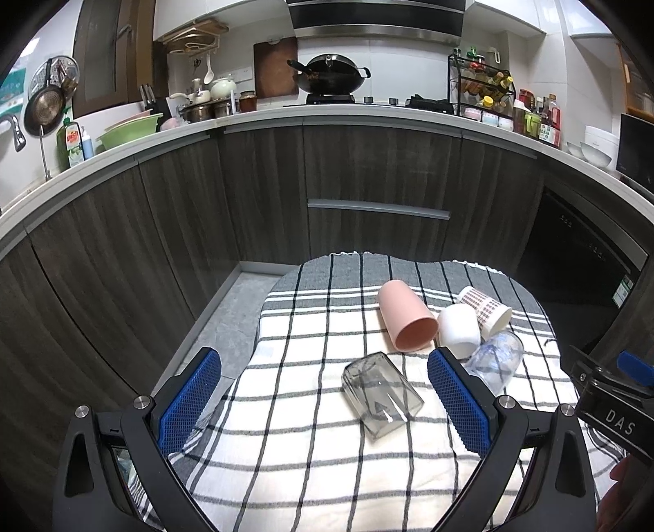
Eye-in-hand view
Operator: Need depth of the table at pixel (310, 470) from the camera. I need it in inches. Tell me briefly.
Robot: About 8.9 in from the camera.
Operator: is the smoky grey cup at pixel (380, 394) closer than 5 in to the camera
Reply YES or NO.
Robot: NO.
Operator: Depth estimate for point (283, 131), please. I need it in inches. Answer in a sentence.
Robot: I'd say 33.0 in.
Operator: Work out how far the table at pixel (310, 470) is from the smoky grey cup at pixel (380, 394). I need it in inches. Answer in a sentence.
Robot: I get 4.9 in.
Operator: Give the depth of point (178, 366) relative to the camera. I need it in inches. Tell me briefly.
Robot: Looks like 32.5 in.
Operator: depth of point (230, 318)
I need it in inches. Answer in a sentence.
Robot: Its depth is about 42.6 in.
